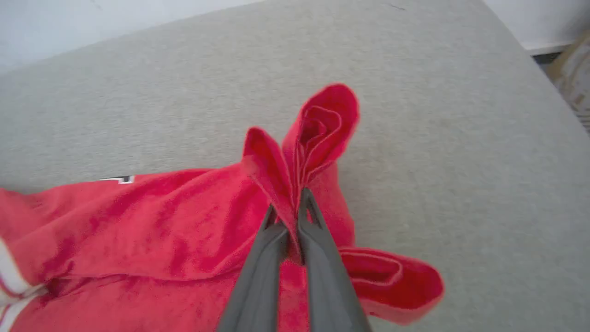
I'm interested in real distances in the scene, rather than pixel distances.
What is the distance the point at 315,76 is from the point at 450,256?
0.19 m

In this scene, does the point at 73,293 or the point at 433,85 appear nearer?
the point at 73,293

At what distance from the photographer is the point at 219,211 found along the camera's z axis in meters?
0.16

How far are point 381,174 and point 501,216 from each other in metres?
0.09

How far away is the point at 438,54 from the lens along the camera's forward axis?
22.5cm

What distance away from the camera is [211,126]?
0.21 metres

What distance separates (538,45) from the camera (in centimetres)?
51.8

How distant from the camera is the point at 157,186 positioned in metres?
0.17

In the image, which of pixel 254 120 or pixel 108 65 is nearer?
pixel 254 120

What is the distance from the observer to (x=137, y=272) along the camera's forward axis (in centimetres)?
14.9

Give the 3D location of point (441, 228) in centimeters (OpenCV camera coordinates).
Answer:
(10.4, 4.4, 15.7)

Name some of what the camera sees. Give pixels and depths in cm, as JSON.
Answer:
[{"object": "garment", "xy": [162, 221], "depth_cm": 16.2}]

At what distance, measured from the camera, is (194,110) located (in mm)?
226

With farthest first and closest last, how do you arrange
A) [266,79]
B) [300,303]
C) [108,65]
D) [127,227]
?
[108,65] → [266,79] → [127,227] → [300,303]

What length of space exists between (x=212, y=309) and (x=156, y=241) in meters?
0.06

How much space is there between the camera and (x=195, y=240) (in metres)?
0.15

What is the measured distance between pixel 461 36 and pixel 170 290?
35.3cm

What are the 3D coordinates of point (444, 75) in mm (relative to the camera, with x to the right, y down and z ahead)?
(143, -84, 211)
